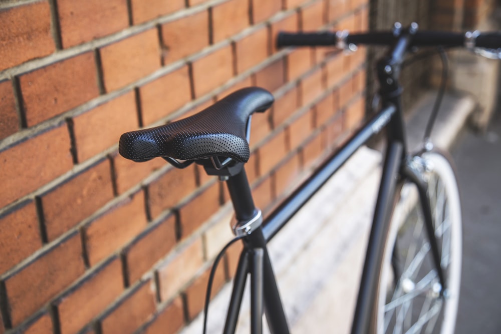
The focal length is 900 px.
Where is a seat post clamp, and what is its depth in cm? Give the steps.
Position in the image: (247, 224)
Edge pixels: (233, 231), (262, 217)
Apparent span = √((262 − 233)² + (231 − 217)²) = 32 px
Physical span ≈ 5.1 cm
Distance = focal length × physical span ÷ apparent span = 900 × 5.1 ÷ 32 = 143.4 cm
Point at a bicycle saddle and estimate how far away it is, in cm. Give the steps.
Position in the image: (201, 130)
Edge pixels: (122, 156), (271, 103)
Apparent span = √((271 − 122)² + (156 − 103)²) = 158 px
Physical span ≈ 21.6 cm
Distance = focal length × physical span ÷ apparent span = 900 × 21.6 ÷ 158 = 123.0 cm
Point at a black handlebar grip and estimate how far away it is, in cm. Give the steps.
Position in the image: (305, 39)
Edge pixels: (276, 40), (335, 38)
Apparent span = √((335 − 276)² + (40 − 38)²) = 59 px
Physical span ≈ 12.4 cm
Distance = focal length × physical span ÷ apparent span = 900 × 12.4 ÷ 59 = 189.2 cm
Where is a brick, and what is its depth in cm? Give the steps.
Position in the image: (44, 278)
Edge pixels: (10, 310), (80, 244)
Apparent span = √((80 − 10)² + (310 − 244)²) = 96 px
Physical span ≈ 15.3 cm
Distance = focal length × physical span ÷ apparent span = 900 × 15.3 ÷ 96 = 143.4 cm
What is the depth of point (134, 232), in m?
1.60
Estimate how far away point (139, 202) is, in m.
1.59
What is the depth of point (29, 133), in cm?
136.1
